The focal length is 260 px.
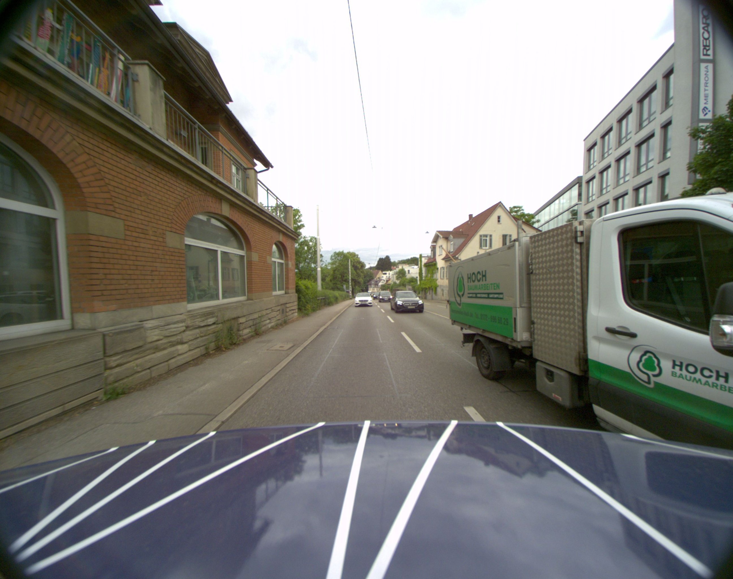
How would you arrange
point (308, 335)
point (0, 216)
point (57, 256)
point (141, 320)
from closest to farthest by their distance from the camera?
point (0, 216) < point (57, 256) < point (141, 320) < point (308, 335)

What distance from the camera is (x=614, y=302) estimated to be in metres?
2.06

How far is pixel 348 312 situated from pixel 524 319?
16919 mm

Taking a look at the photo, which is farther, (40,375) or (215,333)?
(215,333)

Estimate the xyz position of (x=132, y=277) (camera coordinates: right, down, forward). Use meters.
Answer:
(-3.83, -0.24, 4.20)

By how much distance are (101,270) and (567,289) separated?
5874 millimetres

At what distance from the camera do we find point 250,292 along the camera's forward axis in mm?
8503

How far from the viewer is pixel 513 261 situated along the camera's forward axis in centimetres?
332

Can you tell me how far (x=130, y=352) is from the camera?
159 inches

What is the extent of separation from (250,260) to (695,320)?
9.16 metres

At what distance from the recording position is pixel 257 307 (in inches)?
342

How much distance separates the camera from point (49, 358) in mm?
3017

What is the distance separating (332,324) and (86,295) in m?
9.58

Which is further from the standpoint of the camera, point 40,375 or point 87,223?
point 87,223

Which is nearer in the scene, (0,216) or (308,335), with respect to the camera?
(0,216)

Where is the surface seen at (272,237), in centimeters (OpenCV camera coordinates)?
(-387, -224, 1046)

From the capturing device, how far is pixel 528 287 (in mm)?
3067

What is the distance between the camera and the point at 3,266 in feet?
9.57

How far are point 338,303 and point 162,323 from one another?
28.7 metres

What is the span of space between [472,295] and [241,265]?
7.23 metres

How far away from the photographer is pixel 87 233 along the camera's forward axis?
351 cm

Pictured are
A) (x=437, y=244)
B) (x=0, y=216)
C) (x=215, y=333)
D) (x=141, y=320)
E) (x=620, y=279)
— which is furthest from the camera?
(x=437, y=244)

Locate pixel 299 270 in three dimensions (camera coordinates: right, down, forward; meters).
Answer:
(-15.95, -4.99, 60.03)
